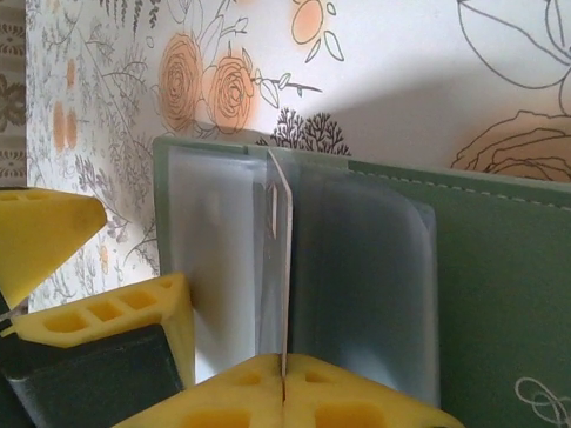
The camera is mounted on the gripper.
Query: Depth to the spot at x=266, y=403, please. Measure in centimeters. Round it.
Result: 7 cm
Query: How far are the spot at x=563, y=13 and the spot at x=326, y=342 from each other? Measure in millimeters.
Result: 86 mm
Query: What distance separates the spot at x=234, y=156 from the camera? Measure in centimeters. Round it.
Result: 14 cm
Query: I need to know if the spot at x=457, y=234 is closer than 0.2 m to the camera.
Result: yes
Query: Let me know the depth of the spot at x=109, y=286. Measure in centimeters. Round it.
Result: 28 cm
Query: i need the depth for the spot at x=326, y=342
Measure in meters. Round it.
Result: 0.12 m
